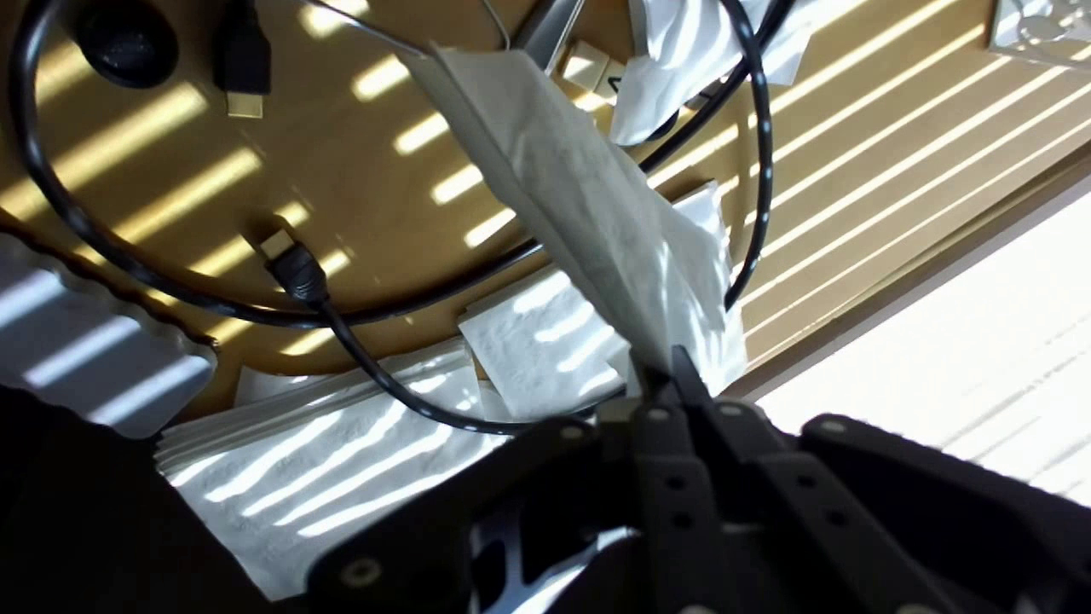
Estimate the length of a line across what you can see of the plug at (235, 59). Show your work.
Real size ≈ 2.0 cm
Endpoints: (215, 59), (270, 59)
Apparent size = 270 − 215 = 55 px
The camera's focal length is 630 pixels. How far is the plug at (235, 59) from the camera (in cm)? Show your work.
Depth = focal length × real size ÷ apparent size = 630 × 2.0 ÷ 55 = 22.9 cm
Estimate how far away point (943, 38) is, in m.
0.365
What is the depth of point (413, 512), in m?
0.097
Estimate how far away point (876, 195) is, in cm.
42.2
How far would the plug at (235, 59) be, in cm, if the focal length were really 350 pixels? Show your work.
Depth = focal length × real size ÷ apparent size = 350 × 2.0 ÷ 55 = 12.7 cm
